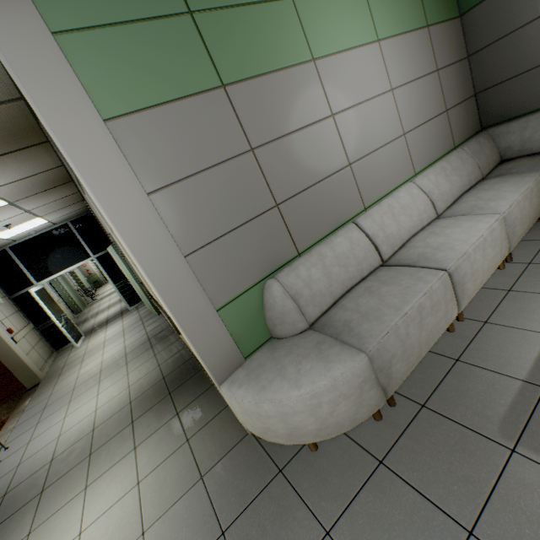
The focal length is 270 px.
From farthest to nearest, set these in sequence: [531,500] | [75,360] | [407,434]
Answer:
[75,360] > [407,434] > [531,500]

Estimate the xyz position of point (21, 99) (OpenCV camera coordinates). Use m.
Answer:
(-2.10, -1.45, 2.29)

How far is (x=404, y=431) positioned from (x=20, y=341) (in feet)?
28.2

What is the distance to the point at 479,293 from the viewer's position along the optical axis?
104 inches

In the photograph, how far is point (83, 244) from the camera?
826 cm

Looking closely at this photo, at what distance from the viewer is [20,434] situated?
4.35 meters

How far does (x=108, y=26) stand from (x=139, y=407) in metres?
3.84

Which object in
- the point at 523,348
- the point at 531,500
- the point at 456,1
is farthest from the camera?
the point at 456,1

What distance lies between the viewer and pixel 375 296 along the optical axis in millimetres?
2211

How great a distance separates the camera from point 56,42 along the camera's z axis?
1.57 meters

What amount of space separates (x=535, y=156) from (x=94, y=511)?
20.4 feet

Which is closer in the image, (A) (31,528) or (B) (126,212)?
(B) (126,212)

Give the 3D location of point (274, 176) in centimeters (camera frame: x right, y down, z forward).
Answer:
(4, -82, 236)

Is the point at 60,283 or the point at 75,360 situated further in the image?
the point at 60,283

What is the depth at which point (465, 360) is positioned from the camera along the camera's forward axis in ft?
6.82

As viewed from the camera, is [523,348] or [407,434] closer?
[407,434]

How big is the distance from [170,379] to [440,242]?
147 inches

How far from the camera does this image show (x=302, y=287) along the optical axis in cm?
230

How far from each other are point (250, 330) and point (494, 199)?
115 inches

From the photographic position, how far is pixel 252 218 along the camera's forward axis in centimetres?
228

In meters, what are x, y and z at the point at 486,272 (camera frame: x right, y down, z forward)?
(2.00, 0.02, 2.49)

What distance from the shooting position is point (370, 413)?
1844 mm

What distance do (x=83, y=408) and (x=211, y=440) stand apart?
9.60ft
